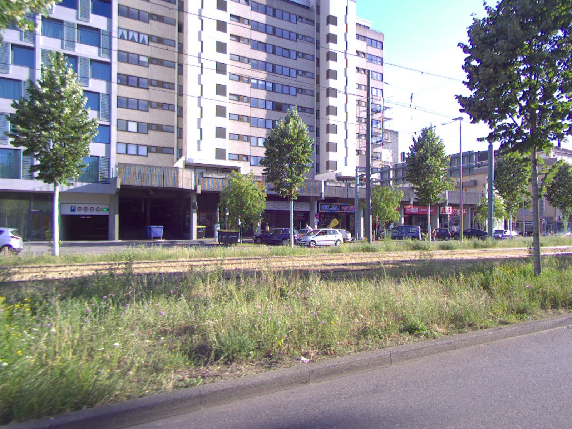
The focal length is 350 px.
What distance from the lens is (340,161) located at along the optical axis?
2204 inches

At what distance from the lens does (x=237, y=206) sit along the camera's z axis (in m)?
31.2

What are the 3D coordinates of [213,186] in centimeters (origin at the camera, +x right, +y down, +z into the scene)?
(-730, -276, 3556)

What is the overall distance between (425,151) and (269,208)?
2756cm

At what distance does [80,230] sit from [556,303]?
178 ft

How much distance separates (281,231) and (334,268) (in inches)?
933

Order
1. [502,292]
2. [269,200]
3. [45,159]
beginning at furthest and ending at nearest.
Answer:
[269,200] > [45,159] > [502,292]

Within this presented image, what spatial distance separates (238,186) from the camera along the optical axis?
31.7 meters

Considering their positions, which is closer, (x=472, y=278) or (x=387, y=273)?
(x=472, y=278)

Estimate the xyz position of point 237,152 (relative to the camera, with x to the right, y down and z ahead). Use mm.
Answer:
(-6928, -8530, 50724)

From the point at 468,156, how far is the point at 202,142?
103 ft

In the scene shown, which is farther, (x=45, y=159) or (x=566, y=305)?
(x=45, y=159)

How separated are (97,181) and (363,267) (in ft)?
97.4

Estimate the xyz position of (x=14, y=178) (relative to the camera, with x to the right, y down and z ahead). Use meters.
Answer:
(-22.45, -2.89, 28.89)

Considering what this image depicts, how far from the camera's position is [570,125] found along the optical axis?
7482 millimetres

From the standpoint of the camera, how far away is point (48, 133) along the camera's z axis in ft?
39.4

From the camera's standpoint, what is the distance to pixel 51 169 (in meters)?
13.2

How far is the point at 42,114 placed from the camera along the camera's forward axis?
1223 cm

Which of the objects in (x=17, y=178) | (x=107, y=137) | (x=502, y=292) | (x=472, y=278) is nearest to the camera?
(x=502, y=292)

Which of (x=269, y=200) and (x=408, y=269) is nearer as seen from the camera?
(x=408, y=269)

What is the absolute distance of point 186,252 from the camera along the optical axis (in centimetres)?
1386

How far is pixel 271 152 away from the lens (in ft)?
57.1

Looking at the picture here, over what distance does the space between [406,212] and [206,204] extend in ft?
108
